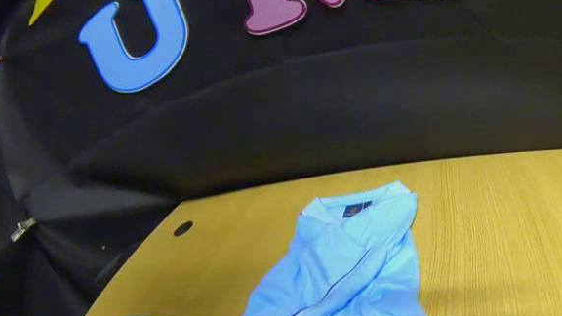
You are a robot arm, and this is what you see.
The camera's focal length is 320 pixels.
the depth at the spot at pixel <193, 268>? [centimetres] approximately 48.6 centimetres
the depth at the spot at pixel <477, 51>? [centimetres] approximately 36.3 centimetres
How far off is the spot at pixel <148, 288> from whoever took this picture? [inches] approximately 19.4 inches
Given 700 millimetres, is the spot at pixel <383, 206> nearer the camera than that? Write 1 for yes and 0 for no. 1
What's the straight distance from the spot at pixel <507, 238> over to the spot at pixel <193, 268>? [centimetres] approximately 47.2 centimetres
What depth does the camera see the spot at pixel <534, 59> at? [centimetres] approximately 32.6 centimetres
